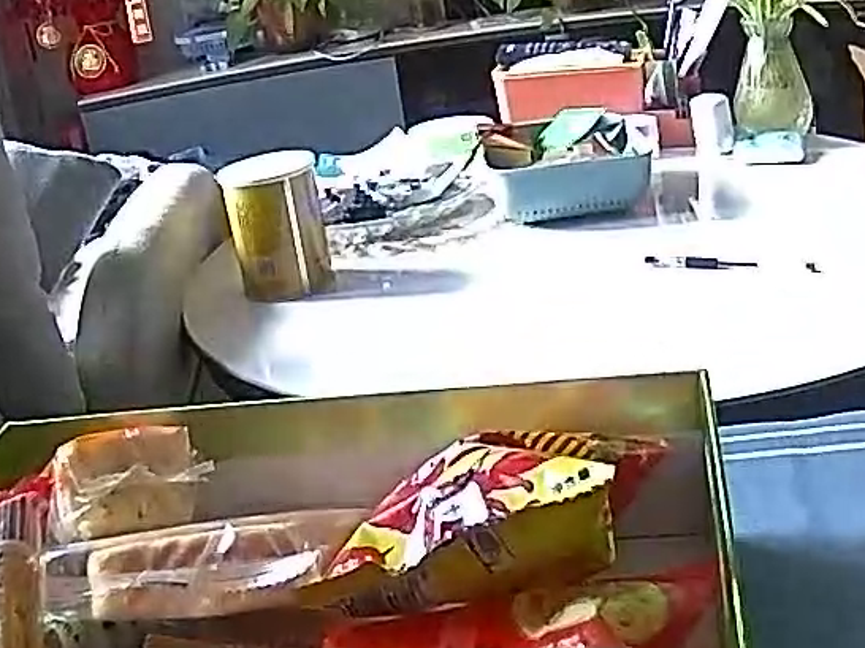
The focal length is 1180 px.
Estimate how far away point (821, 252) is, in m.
0.86
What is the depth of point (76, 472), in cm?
33.5
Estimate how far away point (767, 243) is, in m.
0.89
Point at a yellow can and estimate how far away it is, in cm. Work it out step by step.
Pixel: (278, 232)
Endpoints: (263, 156), (294, 298)
Size in the image = sqrt((294 - 263)^2 + (298 - 156)^2) = 145 px
Real size: about 11.8 cm
Distance = focal length * real size / size in the image = 1180 * 11.8 / 145 = 96.0 cm
